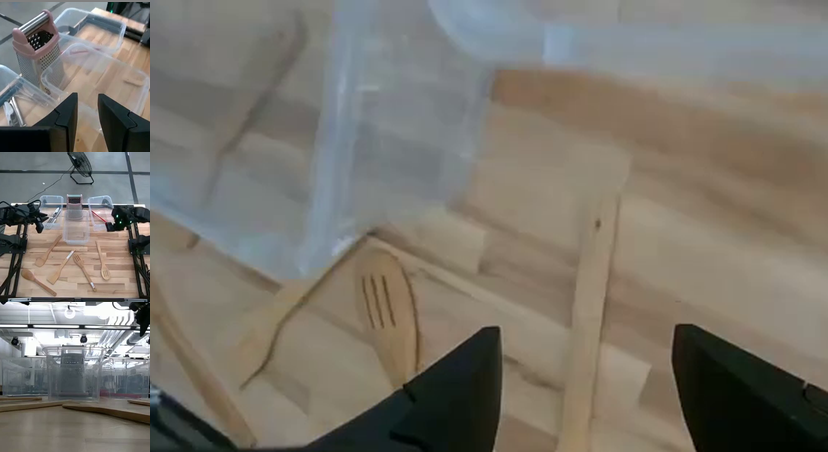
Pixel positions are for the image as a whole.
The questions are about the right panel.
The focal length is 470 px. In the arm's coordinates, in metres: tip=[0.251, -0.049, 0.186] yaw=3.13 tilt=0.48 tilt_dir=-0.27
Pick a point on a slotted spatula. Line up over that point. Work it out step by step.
Slotted spatula: pixel (588, 314)
Spot straight below the gripper: (717, 223)
Gap right in the picture: about -0.076 m
Gap up in the picture: about -0.067 m
Picture right, in the arm's axes = (cos(yaw), sin(yaw)) = (cos(3.13), sin(3.13)) = (-1.000, 0.012)
Picture up, in the arm's axes = (-sin(yaw), cos(yaw)) = (-0.012, -1.000)
Move = gap right * picture right + gap up * picture up = -0.076 * (-1.000, 0.012) + (-0.067) * (-0.012, -1.000) = (0.077, 0.066) m
New position = tip + move = (0.251, -0.049) + (0.077, 0.066) = (0.328, 0.017) m
Length of the move = sqrt(0.077^2 + 0.066^2) = 0.101 m
Already lined up (within 0.02 m)? 0.101 >= 0.02, so no
